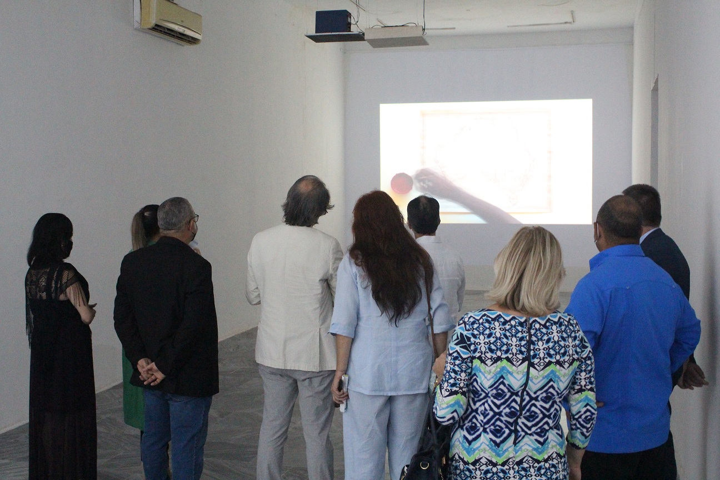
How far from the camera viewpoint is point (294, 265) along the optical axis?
261 cm

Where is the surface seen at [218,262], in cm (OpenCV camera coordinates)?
(-138, 22, 652)

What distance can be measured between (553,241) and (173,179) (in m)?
4.60

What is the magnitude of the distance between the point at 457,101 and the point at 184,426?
27.1ft

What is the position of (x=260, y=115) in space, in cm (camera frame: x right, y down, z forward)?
(-112, -140, 749)

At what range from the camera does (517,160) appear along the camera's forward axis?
9.88 meters

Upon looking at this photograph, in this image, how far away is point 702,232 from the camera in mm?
2656

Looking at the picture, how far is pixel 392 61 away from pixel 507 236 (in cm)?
319

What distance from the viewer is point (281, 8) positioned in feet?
26.4

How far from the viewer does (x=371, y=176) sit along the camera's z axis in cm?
1045

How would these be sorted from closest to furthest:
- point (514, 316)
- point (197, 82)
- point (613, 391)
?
point (514, 316)
point (613, 391)
point (197, 82)

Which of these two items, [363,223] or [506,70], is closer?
[363,223]

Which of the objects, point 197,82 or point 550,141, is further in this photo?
point 550,141

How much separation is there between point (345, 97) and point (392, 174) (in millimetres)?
1417

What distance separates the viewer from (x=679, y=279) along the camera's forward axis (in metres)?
2.39

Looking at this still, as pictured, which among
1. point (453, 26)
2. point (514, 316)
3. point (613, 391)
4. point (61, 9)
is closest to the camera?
point (514, 316)

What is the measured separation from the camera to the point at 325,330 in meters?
2.61

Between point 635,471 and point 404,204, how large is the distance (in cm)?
830

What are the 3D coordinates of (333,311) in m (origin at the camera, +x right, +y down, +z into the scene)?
(-0.10, 0.27, 2.51)

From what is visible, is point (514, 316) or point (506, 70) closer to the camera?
point (514, 316)

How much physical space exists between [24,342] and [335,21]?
4.28 metres

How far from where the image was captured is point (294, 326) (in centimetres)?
260

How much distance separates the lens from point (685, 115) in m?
3.23
